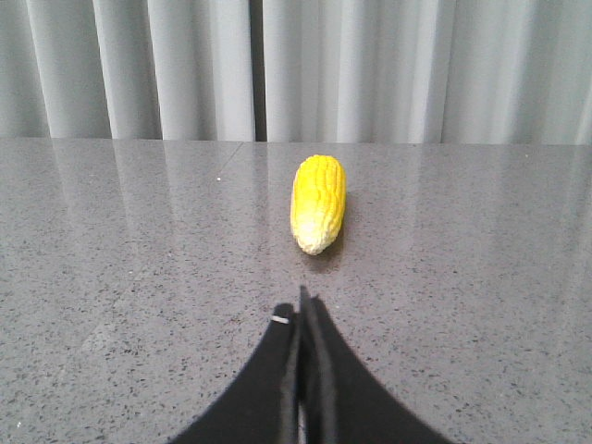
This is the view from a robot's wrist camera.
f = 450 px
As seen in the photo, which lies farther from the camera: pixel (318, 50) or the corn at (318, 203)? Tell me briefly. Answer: Pixel (318, 50).
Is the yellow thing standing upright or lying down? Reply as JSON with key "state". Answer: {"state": "lying down"}
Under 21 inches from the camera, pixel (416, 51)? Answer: Nope
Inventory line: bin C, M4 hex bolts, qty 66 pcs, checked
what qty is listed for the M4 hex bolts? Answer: 66 pcs
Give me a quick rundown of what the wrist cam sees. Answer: A yellow, elongated object that looks like an ear of corn lies on a grey speckled surface. Behind it is a pale, vertically ridged backdrop, like a curtain or panel. A dark gripper part pokes in from the bottom of the frame.
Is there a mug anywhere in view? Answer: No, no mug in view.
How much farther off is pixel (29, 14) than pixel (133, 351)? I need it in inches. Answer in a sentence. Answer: That's about 17.3 inches.
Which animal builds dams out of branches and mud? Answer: The beaver
